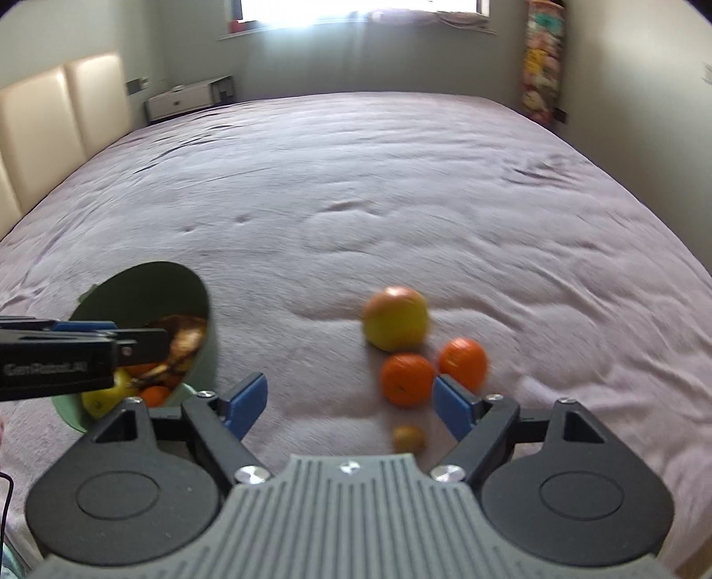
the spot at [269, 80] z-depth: 1.87 metres
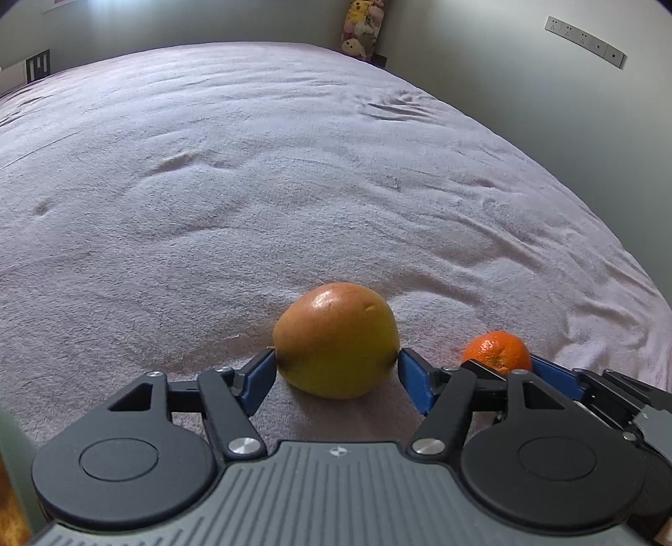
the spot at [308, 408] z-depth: 0.17 metres
